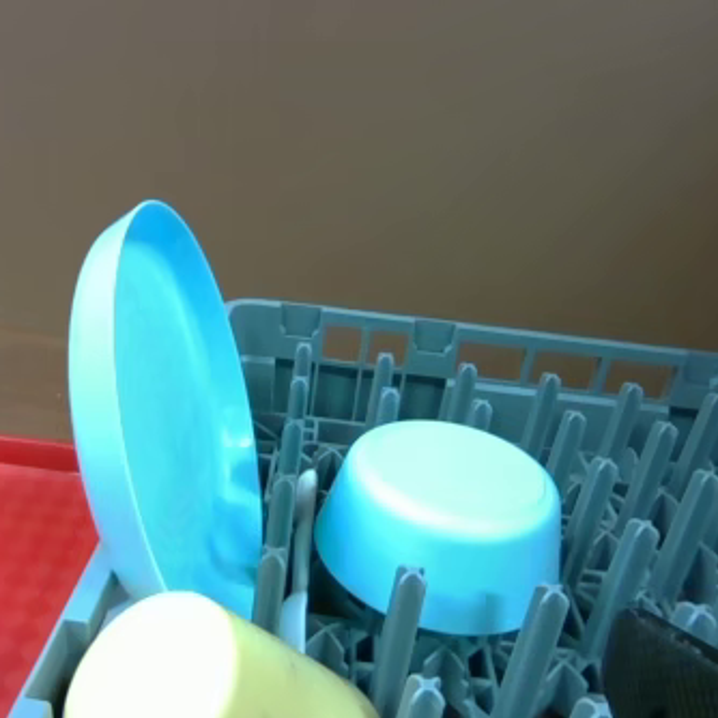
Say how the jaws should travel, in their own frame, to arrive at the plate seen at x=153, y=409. 5.2 cm to the left, 6.3 cm down, 19.7 cm forward
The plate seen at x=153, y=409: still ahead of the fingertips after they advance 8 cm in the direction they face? Yes
